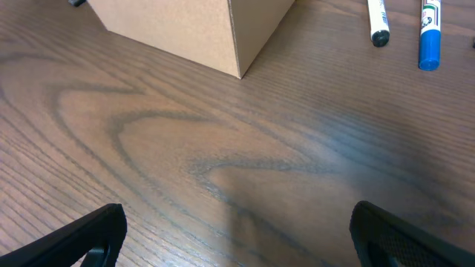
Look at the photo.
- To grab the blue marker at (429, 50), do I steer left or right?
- right
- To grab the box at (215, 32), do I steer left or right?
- left
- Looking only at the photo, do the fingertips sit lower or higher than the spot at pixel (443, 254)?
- higher
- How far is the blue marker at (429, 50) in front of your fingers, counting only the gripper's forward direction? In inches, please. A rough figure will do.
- 6 inches
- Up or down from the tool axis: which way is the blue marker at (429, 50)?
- up
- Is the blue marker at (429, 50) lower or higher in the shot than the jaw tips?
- higher
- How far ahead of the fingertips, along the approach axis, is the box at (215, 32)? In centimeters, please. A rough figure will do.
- 14 centimeters
